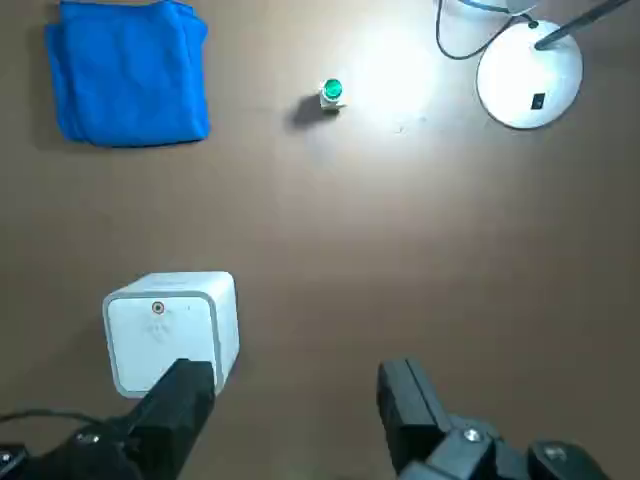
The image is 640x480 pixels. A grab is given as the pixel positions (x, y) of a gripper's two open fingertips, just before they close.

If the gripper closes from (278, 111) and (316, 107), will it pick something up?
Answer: No

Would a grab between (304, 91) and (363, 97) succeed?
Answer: Yes

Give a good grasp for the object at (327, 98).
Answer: [[314, 94], [353, 94]]

